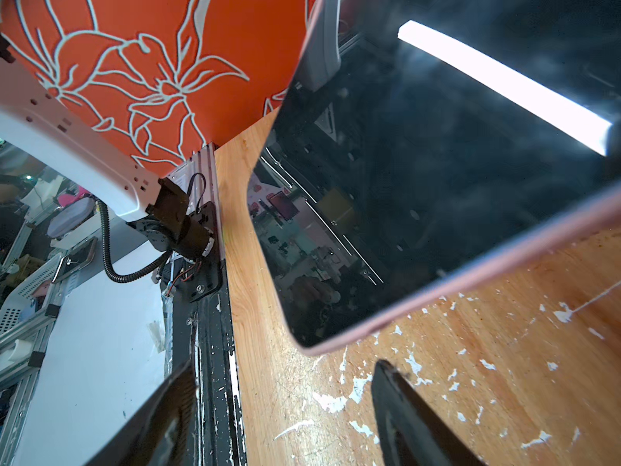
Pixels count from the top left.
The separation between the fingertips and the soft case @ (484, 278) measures seven centimetres.
